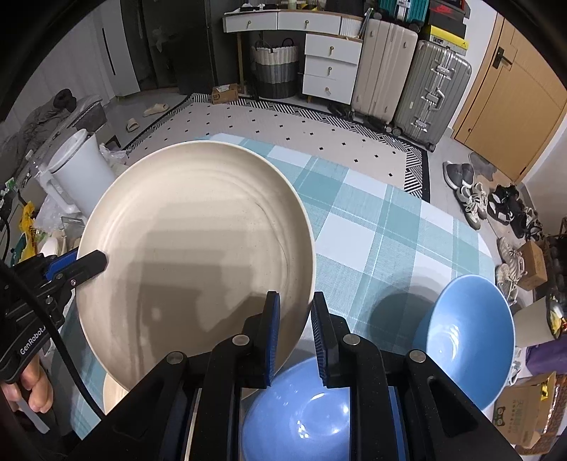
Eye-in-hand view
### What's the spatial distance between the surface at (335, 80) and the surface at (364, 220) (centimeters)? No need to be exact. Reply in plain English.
Straight line: 144 cm.

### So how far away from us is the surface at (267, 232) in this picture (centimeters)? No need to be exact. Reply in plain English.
Its depth is about 16 cm.

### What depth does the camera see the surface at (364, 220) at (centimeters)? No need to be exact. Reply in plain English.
Around 36 cm.

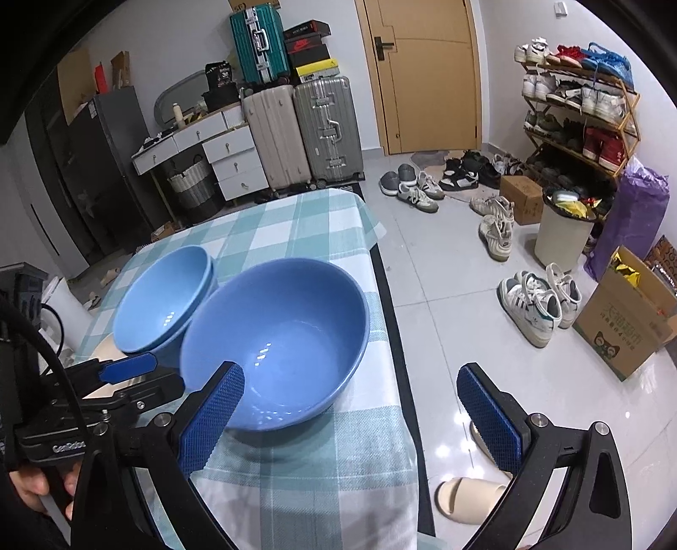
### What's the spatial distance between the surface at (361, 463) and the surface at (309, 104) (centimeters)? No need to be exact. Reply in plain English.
Straight line: 186 cm.

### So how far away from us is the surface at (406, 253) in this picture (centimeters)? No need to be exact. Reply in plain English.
Its depth is about 119 cm.

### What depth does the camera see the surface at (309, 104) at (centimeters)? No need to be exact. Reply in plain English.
Around 138 cm.

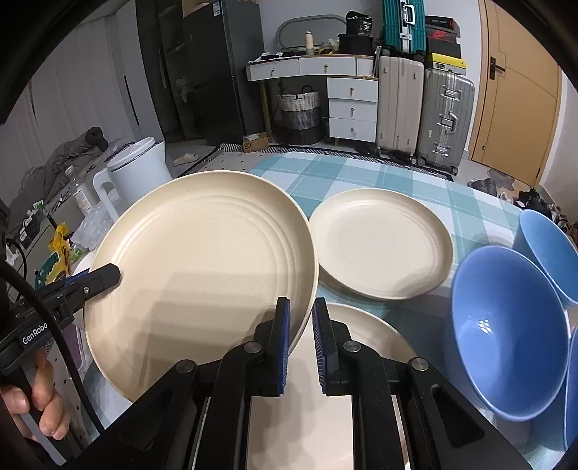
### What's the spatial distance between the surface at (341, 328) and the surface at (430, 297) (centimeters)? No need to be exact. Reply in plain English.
Straight line: 22 cm.

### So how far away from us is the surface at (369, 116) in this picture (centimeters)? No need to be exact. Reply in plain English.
Its depth is about 142 cm.

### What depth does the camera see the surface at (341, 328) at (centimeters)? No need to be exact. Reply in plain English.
Around 9 cm.

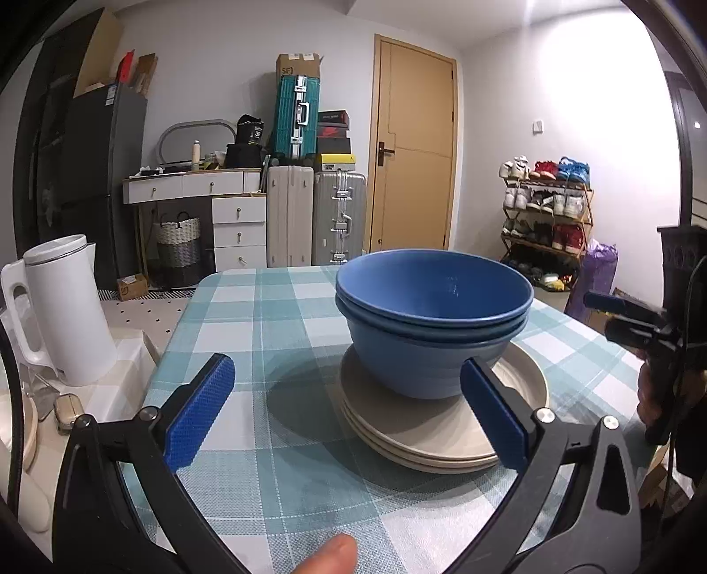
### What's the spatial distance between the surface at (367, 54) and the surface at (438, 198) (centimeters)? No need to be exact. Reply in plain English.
Straight line: 183 cm.

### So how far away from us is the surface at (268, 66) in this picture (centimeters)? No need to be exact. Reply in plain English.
Its depth is about 196 cm.

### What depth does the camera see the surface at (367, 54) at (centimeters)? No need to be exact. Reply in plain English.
Around 217 cm.

